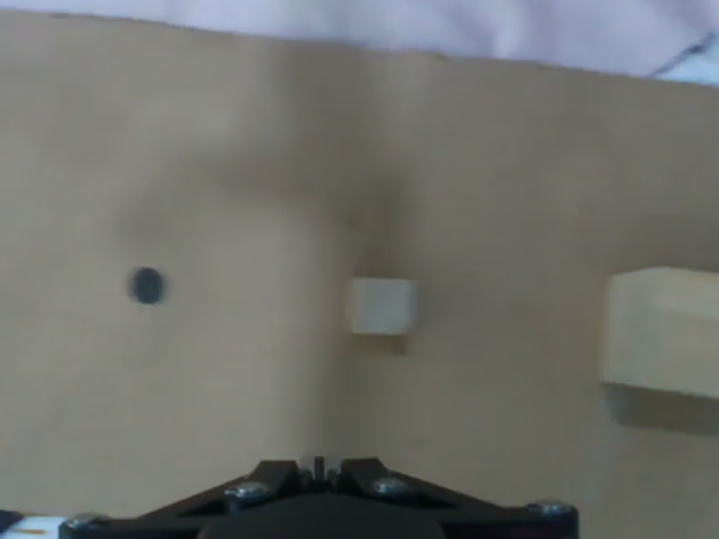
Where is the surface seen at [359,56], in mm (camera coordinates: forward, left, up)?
(440, 0, 128)

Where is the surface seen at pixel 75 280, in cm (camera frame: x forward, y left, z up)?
(42.0, 16.5, -0.6)

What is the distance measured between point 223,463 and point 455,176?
0.21 m

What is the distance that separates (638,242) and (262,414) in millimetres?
240

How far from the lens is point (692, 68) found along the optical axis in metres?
0.45

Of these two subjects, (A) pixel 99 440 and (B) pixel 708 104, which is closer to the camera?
(A) pixel 99 440

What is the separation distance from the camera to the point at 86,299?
41.9 cm

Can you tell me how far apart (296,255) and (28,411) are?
0.18 metres

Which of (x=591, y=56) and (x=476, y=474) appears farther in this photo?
(x=591, y=56)

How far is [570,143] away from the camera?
1.443 ft

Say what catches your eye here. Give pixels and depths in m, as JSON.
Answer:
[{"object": "cube", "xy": [380, 306], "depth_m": 0.395}]

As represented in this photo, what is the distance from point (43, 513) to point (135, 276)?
0.14 metres

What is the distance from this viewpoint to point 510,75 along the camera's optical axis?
443mm

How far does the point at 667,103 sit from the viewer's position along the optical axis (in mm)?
445

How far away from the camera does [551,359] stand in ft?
1.40

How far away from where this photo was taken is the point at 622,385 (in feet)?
1.40

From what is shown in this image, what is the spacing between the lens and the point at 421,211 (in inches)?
17.00
